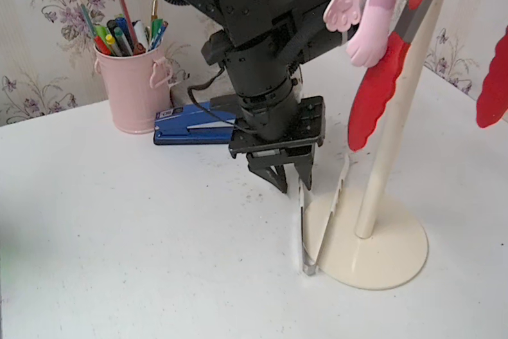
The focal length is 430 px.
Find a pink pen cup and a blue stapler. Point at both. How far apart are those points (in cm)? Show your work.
Pink pen cup: at (135, 76), depth ≈ 58.0 cm
Blue stapler: at (186, 125), depth ≈ 60.6 cm
Offset in the image plane ≈ 8.7 cm
Depth offset = 60.6 - 58.0 = 2.6 cm
Straight-line distance = √(offset in the image plane² + depth offset²) = √(8.7² + 2.6²) = 9.1 cm
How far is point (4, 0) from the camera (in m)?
0.617
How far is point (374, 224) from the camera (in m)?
0.474
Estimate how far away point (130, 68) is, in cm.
57.0
